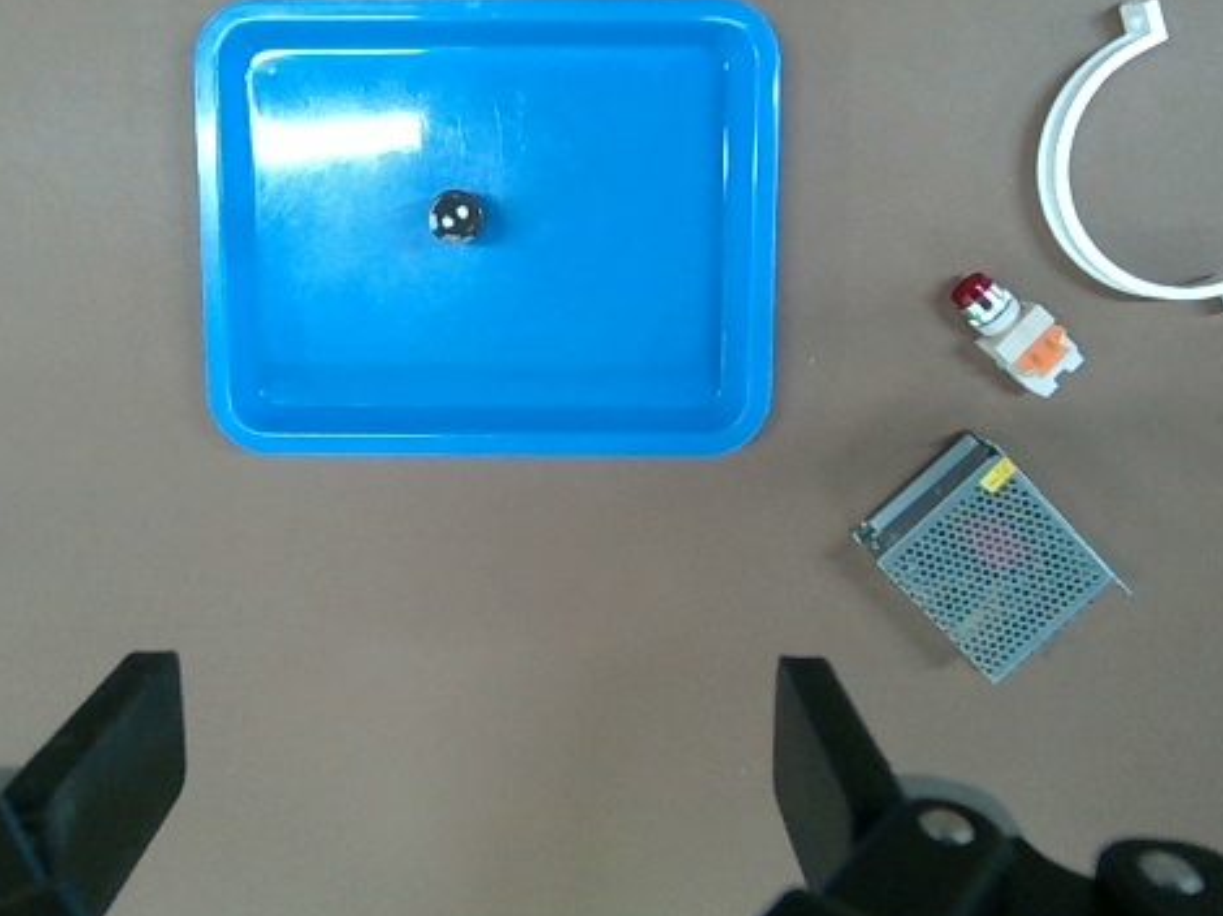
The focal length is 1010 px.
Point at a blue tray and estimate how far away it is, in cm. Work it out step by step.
Location: (599, 126)
Opposite edges: (201, 226), (774, 226)
Apparent span = 774 - 201 = 573 px
Actual span ~ 33.4 cm
Depth = focal length * actual span / apparent span = 1010 * 33.4 / 573 = 58.9 cm
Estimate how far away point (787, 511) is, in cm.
63.7
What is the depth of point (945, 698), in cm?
65.3
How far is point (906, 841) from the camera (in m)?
0.102
